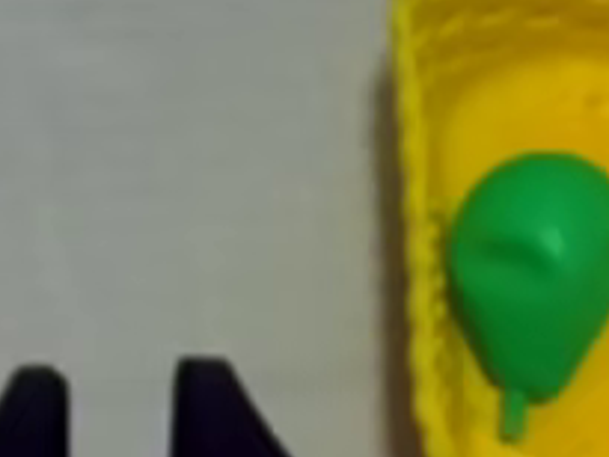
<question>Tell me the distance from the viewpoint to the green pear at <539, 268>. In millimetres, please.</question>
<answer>About 333 mm.</answer>
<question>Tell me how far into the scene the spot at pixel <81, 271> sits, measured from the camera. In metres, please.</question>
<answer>About 0.400 m.</answer>
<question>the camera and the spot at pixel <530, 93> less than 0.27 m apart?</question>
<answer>Nope.</answer>
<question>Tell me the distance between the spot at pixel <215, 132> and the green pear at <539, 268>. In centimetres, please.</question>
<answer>About 14.3 cm.</answer>
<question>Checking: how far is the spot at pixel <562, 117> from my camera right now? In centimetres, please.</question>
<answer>About 42.7 cm.</answer>
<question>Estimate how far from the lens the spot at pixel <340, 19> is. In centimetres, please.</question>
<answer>About 44.4 cm.</answer>
